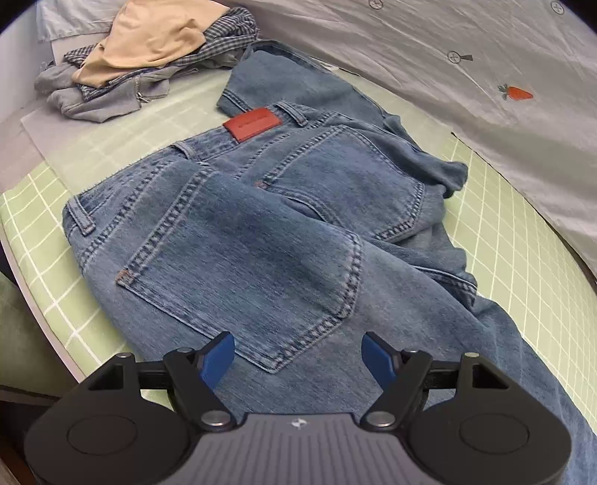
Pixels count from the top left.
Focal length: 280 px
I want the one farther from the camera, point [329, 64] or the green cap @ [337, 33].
I'd need a view that shows the green cap, and this one doesn't.
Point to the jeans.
[261, 238]
